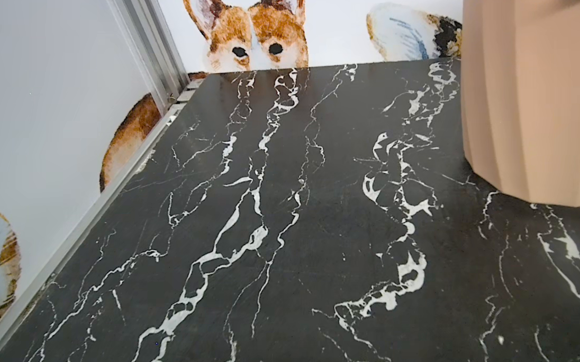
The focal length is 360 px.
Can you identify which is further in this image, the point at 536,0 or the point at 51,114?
the point at 51,114

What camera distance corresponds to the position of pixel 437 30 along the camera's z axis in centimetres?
39.1

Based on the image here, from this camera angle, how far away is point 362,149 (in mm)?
292

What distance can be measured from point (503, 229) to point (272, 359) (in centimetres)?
15.5

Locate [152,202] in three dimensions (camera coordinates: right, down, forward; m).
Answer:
(-0.109, 0.018, 0.298)

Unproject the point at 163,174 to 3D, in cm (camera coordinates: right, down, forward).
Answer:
(-10.8, -0.3, 32.4)

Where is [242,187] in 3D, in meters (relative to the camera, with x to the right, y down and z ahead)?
(-0.036, 0.006, 0.288)

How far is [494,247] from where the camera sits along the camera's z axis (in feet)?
0.65

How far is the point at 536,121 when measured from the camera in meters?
0.17

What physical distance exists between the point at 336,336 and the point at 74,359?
0.490 ft

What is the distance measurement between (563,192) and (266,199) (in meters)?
0.19

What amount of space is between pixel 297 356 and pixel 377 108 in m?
0.23

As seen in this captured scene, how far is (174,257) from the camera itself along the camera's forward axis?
24.7cm

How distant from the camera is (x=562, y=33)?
0.480 ft

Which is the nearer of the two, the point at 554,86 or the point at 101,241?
the point at 554,86

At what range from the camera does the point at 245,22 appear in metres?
0.45

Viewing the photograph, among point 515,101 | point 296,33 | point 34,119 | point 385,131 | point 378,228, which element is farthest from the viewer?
point 296,33

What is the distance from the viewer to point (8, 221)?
0.31 m

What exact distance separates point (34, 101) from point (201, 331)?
26.2cm

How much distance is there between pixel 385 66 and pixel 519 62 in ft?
0.75

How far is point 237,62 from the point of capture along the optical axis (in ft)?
1.57

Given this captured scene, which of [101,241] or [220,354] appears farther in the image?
[101,241]

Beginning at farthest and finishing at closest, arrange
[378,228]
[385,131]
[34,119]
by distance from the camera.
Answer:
[34,119] > [385,131] > [378,228]
